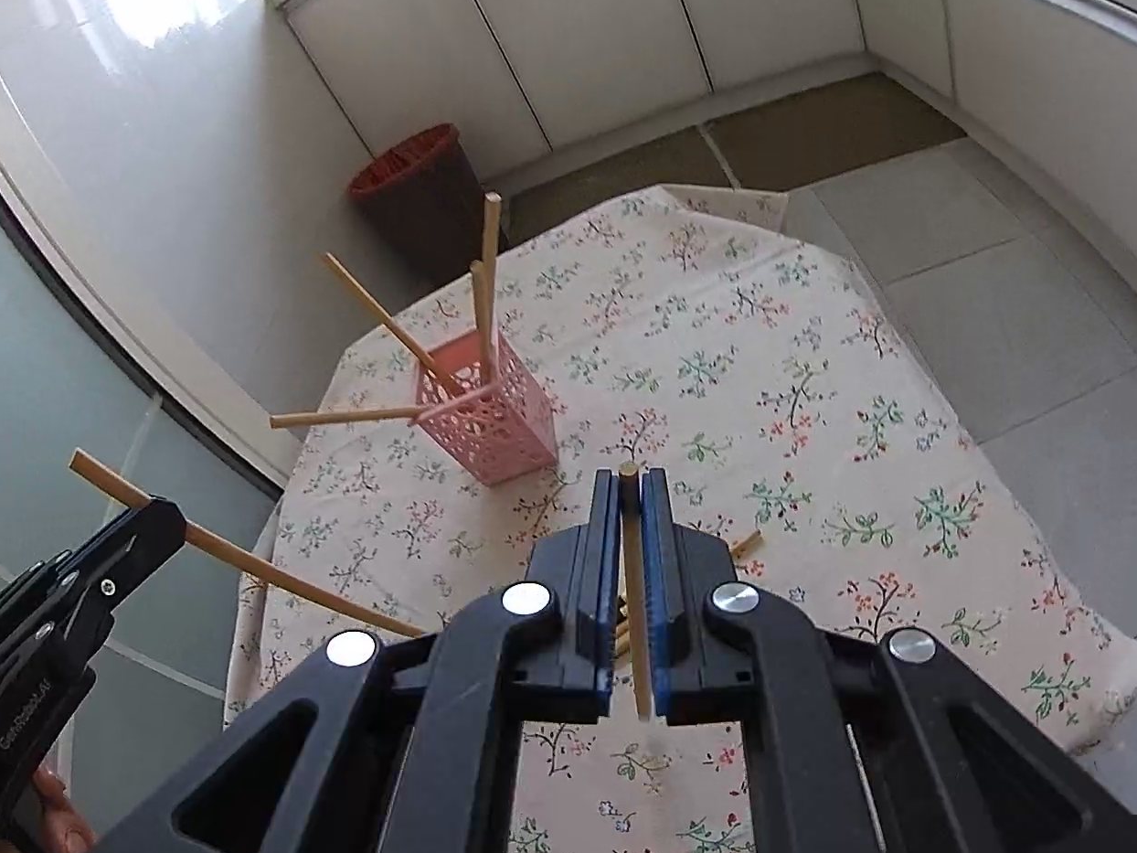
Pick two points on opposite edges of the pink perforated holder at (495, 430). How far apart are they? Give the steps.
True size ≈ 12.1 cm
Edge pixels: (436, 348), (526, 471)
Apparent size = √((526 - 436)² + (471 - 348)²) = 152 px
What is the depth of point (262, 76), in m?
0.836
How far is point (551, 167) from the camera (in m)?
1.323
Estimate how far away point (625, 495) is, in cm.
12.0
